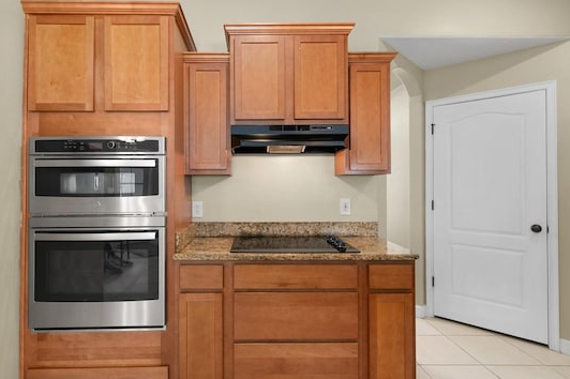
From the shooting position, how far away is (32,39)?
84.1 inches

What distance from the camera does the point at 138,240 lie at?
2.13 meters

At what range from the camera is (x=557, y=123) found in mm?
3144

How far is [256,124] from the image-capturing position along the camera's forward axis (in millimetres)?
2490

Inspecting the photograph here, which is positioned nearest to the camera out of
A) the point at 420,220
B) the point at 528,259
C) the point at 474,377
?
the point at 474,377

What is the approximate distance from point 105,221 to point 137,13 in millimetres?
1199

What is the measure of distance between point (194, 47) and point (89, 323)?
2027 millimetres

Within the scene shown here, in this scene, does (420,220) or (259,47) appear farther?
(420,220)

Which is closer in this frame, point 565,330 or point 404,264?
point 404,264

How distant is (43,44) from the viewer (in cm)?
214

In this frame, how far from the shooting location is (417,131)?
3.93 meters

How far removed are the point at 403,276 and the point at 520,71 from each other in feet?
7.55

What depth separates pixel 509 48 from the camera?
329cm

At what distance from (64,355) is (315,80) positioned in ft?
7.36

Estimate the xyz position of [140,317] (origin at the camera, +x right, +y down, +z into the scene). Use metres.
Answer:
(-0.82, 0.73, 2.15)

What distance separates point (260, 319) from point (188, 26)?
2.04m

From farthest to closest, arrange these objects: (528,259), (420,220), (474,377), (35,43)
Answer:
(420,220) > (528,259) > (474,377) > (35,43)

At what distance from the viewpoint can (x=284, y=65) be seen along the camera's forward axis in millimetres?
2497

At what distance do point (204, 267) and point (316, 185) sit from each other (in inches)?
45.6

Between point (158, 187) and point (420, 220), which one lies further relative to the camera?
point (420, 220)

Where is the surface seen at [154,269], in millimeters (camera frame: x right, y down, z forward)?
(-744, 455, 2158)

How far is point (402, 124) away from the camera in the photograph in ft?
13.7

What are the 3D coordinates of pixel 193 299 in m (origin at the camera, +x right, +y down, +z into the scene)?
(-0.53, 0.63, 2.19)
